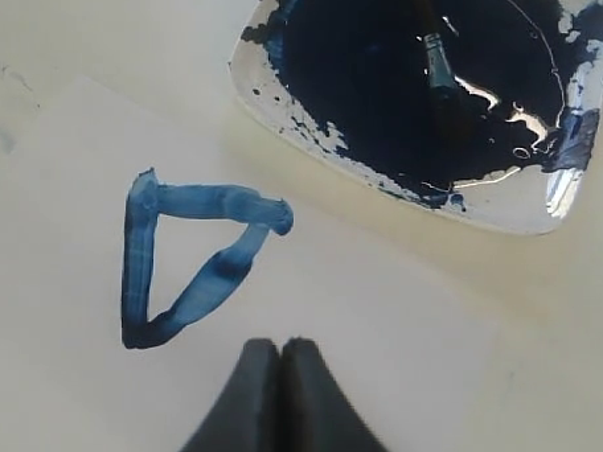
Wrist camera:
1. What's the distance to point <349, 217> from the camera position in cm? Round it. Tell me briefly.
Around 40cm.
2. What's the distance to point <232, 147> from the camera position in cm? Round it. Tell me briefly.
Around 41cm.
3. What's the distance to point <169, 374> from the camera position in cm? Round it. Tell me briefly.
Around 34cm.
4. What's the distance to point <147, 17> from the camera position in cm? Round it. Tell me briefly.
Around 45cm.
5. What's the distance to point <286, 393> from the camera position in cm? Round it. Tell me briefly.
Around 9cm.
